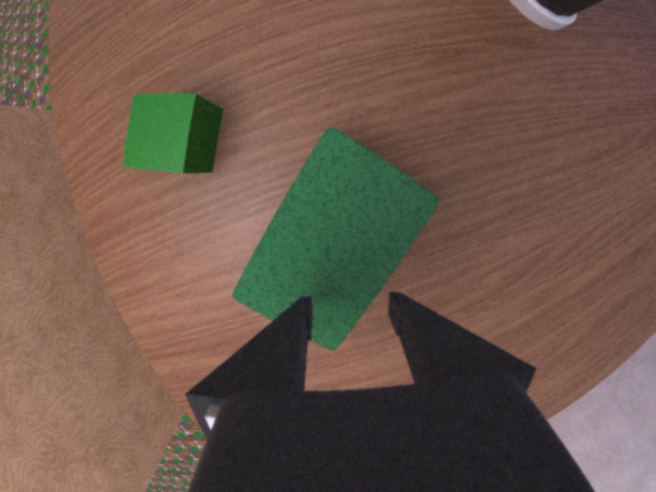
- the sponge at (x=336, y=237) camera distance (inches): 6
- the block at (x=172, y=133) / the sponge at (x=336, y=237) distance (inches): 4
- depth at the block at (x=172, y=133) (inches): 5
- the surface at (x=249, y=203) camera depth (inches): 7
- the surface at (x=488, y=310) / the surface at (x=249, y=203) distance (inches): 8
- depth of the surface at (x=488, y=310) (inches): 8
